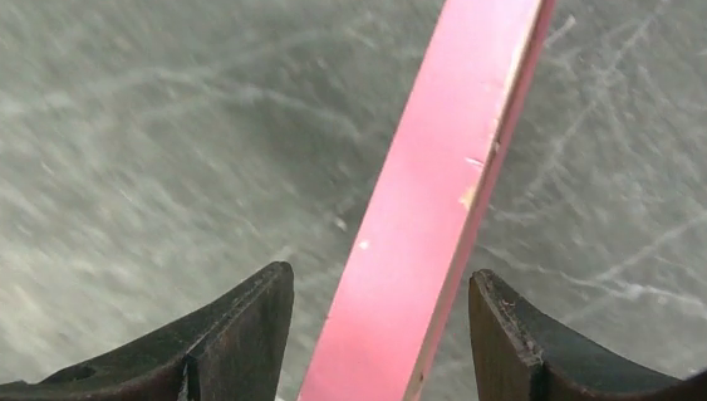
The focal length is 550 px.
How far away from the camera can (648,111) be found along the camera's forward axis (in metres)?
0.499

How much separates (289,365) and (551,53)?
13.82 inches

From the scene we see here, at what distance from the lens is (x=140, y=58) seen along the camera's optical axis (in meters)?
0.413

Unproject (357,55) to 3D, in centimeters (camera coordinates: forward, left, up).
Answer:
(44.6, -0.4, 11.7)

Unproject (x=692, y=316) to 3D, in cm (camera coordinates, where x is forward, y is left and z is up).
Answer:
(49.5, -32.8, -11.2)

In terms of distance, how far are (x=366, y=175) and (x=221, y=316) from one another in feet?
1.112

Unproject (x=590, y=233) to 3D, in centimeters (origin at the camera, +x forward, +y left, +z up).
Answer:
(47.8, -21.7, -3.0)

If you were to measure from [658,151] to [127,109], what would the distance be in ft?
1.524

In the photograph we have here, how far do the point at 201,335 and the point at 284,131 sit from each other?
0.344 meters

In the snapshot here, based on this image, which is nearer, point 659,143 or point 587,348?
point 587,348

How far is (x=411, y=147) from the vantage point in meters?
0.120

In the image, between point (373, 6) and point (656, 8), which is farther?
point (656, 8)

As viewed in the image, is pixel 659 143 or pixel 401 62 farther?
pixel 659 143

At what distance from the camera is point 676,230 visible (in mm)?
497

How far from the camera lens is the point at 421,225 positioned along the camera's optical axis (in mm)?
116

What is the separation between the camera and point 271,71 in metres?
0.432

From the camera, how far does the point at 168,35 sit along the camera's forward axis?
41.8 centimetres

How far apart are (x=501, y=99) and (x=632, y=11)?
47.8 cm

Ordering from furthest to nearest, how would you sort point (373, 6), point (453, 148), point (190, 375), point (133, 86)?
point (373, 6) → point (133, 86) → point (453, 148) → point (190, 375)

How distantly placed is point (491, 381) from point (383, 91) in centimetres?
36.0

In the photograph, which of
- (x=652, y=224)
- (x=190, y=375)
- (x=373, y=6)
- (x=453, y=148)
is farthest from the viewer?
(x=652, y=224)

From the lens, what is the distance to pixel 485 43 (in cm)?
12.2

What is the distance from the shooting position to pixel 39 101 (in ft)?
1.308
